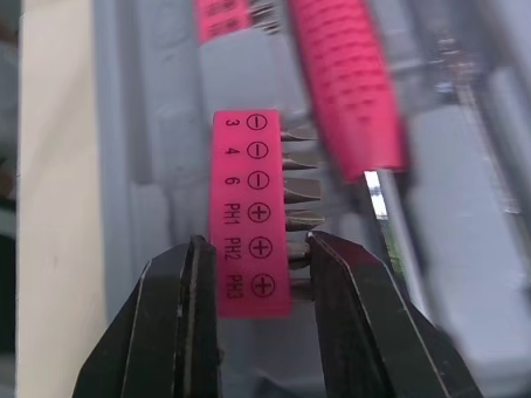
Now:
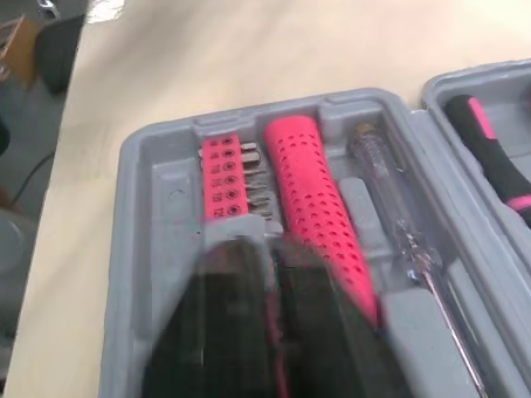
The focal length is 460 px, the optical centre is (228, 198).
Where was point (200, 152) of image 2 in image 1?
out of view
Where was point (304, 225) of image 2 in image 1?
[315, 37]
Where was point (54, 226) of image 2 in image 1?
[36, 61]
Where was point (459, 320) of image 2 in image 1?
[494, 141]
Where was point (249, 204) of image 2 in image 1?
[250, 15]
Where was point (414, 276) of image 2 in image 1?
[449, 90]
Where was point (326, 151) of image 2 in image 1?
out of view
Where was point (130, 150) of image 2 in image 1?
out of view
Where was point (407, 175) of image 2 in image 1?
out of view
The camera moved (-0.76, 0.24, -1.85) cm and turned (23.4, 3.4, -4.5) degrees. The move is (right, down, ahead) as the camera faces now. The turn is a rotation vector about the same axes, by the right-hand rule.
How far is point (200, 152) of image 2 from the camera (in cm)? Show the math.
In image 1: out of view, so can't triangulate
Depth by eye ≈ 19.4 cm
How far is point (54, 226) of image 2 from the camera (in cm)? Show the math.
In image 1: (36, 61)
Lens distortion: small
Corrected for the turn = (36, 61) rotated by (-23.4, -3.4, 4.5) degrees = (16, 236)
Parallax in x = 16 - 54 = -38 px
Pixels from centre = 16 - 228 = -212 px
Depth = (focal length × move right - pixels from centre × move ahead) / parallax = (460 × (-0.76) - (-212) × (-1.85)) / (-38) = (-349.6 - 392.2) / (-38) = -741.8 / (-38) = 19.5 cm
